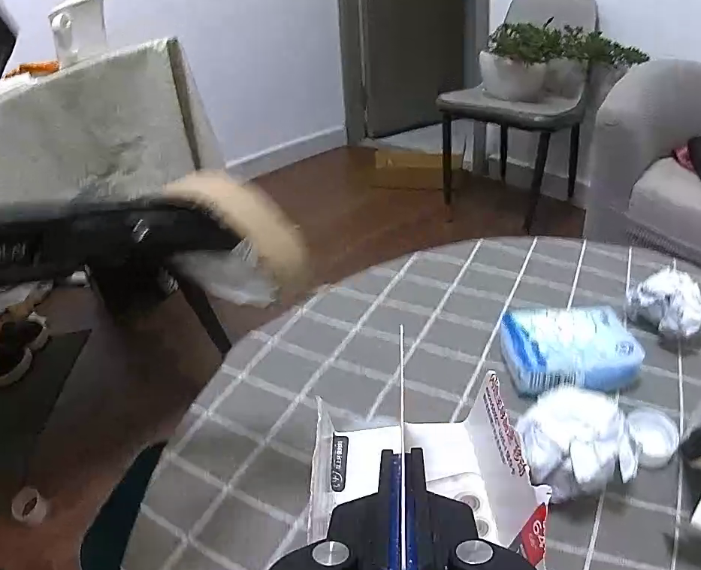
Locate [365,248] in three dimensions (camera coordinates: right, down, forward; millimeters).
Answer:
(46, -115, 1454)

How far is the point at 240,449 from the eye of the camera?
8.59 inches

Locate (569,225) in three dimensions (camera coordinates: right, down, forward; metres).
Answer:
(0.761, -0.227, 1.491)

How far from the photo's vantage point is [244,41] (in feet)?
6.14

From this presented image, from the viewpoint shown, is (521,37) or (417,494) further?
(521,37)

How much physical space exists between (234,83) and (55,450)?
1.68 meters

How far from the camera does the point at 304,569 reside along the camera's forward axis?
0.07 metres

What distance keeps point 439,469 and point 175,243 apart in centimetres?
11.2

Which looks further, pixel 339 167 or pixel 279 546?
pixel 339 167

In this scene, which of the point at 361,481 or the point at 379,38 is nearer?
the point at 361,481

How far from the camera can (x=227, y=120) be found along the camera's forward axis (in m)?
2.00

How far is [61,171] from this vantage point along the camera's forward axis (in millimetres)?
548

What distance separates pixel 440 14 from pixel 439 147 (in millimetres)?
948

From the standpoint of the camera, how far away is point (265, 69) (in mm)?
2007

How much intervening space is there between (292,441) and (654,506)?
180mm

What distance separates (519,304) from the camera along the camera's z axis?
11.63 inches

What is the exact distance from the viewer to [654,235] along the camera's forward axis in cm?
87.0
